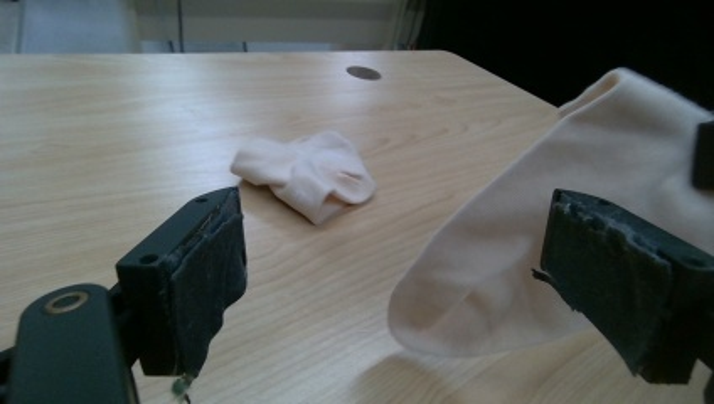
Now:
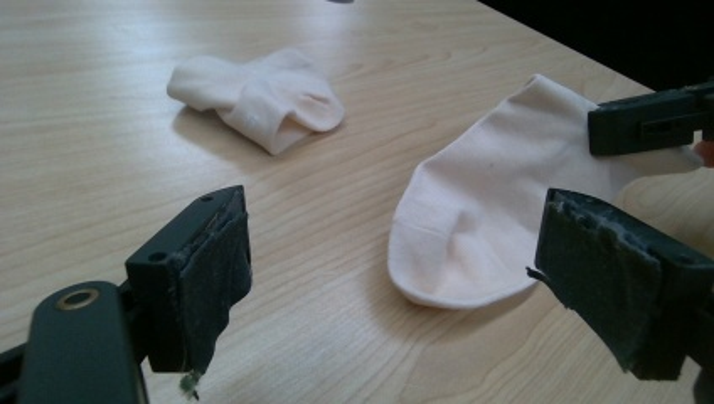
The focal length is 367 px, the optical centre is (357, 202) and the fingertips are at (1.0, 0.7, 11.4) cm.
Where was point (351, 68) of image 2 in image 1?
[379, 142]
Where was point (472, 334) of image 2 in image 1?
[484, 390]
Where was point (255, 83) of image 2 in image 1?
[302, 163]
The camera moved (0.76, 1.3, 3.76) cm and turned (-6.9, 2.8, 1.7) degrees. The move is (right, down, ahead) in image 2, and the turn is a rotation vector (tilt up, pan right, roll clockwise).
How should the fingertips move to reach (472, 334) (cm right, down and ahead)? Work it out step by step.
Same point in image 1: (484, 390)
Lens distortion: small
With the camera's turn undone = (484, 390) rotated by (6.9, -2.8, -1.7) degrees = (463, 332)
Parallax in x = 463 − 472 = -9 px, too small to triangulate
Estimated depth ≈ 15.4 cm
Right of the camera = (x − centre x) × depth ÷ focal length = (472 − 357) × 15.4 ÷ 367 = 4.8 cm
Down from the camera = (y − centre y) × depth ÷ focal length = (334 − 202) × 15.4 ÷ 367 = 5.5 cm
From the fingertips = (right, down, depth) − fingertips = (4.8, 5.5, 15.4) − (1.0, 0.7, 11.4) = (3.8, 4.8, 4.0) cm
Would the fingertips close on that exact spot? no
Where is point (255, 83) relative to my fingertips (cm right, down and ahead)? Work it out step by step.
Same point in image 1: (302, 163)
Lens distortion: small
With the camera's turn undone = (302, 163) rotated by (6.9, -2.8, -1.7) degrees = (280, 119)
Parallax in y = 119 − 83 = 36 px
Pixels from centre = 119 − 202 = -83 px
Depth = (focal length × move down − pixels from centre × move ahead) ÷ parallax = (367 × 1.3 − (-83) × 3.76) ÷ 36 = (477.1 − (-312.08)) ÷ 36 = 789.18 ÷ 36 = 21.9 cm
Right of the camera = (x − centre x) × depth ÷ focal length = (255 − 357) × 21.9 ÷ 367 = -6.1 cm
Down from the camera = (y − centre y) × depth ÷ focal length = (83 − 202) × 21.9 ÷ 367 = -7.1 cm
From the fingertips = (right, down, depth) − fingertips = (-6.1, -7.1, 21.9) − (1.0, 0.7, 11.4) = (-7.1, -7.8, 10.5) cm
Would the fingertips close on that exact spot? no
